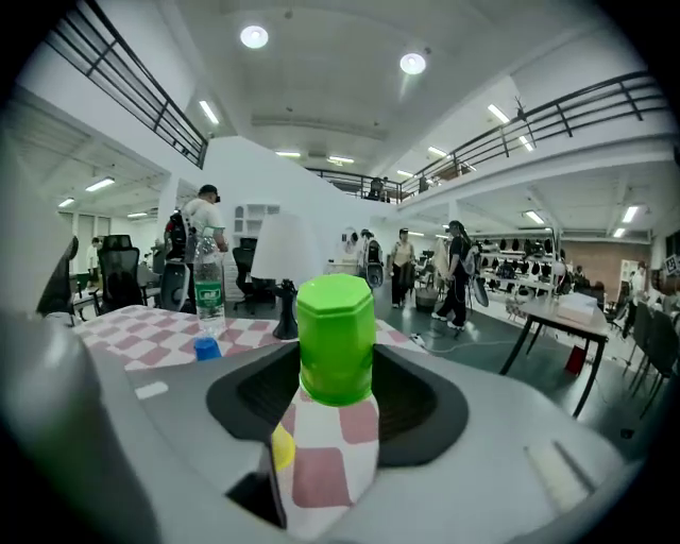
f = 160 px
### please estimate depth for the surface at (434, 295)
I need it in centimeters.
The camera is 237.2 centimeters from the surface at (434, 295).

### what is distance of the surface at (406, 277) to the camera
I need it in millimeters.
Maybe 2789 millimeters.

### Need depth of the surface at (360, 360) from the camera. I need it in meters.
0.101 meters from the camera.

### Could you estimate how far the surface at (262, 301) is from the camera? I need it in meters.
Approximately 2.646 meters.

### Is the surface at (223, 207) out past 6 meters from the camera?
Nope

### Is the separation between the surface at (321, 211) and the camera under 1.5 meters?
Nope

